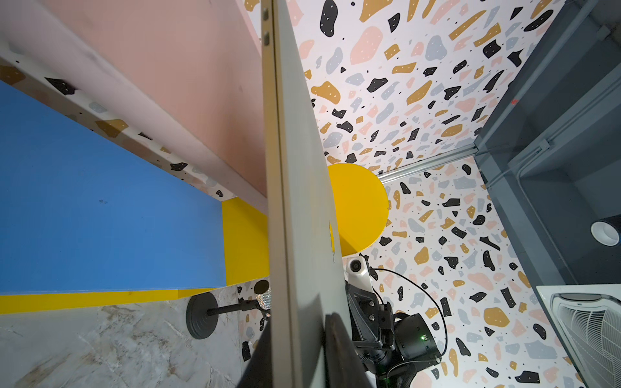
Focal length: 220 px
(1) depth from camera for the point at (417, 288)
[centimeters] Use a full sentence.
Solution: The point at (417, 288) sits 69.9 centimeters from the camera.
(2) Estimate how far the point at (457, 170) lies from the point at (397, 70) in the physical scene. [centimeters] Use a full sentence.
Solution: The estimated distance from the point at (457, 170) to the point at (397, 70) is 49.1 centimeters.
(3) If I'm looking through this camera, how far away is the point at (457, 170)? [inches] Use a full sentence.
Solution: From where the picture was taken, the point at (457, 170) is about 29.7 inches away.
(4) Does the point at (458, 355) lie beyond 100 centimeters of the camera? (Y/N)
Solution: N
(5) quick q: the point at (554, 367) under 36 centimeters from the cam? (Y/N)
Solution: N
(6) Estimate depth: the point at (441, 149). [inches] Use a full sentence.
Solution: From the viewpoint of this photo, the point at (441, 149) is 29.0 inches away.
